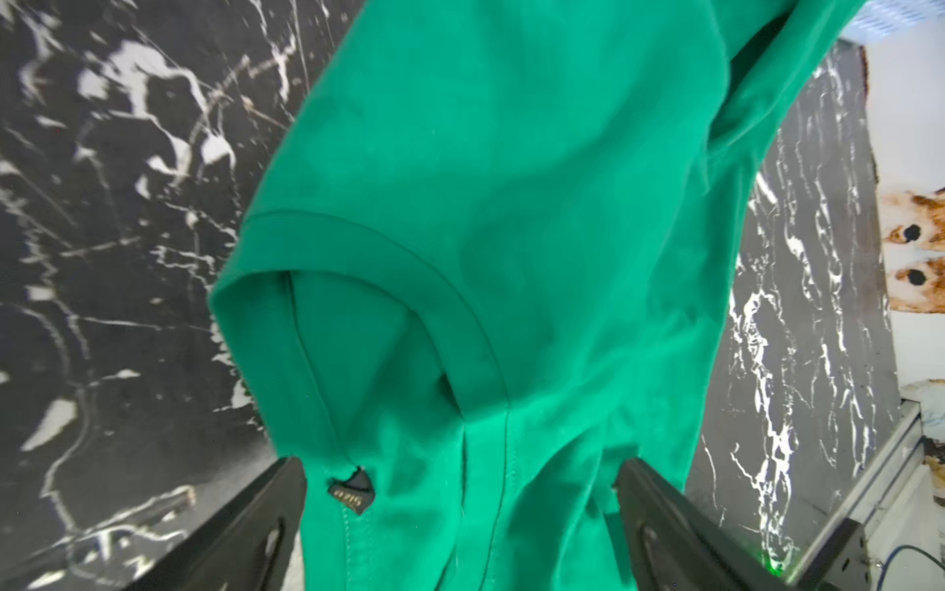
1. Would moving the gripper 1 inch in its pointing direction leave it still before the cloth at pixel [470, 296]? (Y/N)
Y
